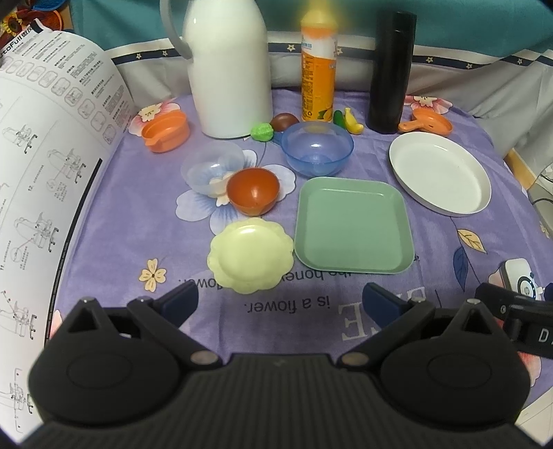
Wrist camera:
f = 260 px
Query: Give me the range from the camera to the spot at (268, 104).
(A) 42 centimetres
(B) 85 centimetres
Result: (A) 42 centimetres
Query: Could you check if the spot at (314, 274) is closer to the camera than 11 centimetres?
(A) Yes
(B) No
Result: (B) No
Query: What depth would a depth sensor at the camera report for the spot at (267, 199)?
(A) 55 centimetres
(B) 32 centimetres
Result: (B) 32 centimetres
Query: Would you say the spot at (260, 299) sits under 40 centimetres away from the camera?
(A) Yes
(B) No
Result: (A) Yes
